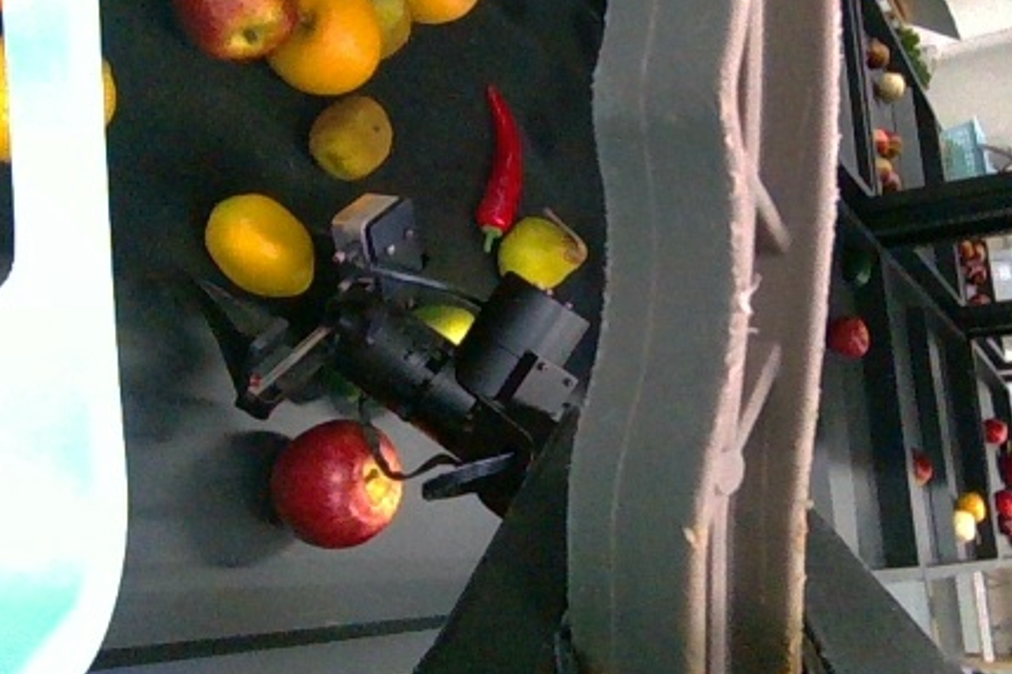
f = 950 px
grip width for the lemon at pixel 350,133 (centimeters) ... 6
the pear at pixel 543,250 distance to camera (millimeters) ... 842
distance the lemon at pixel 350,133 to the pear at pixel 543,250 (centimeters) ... 23
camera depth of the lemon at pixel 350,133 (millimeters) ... 670
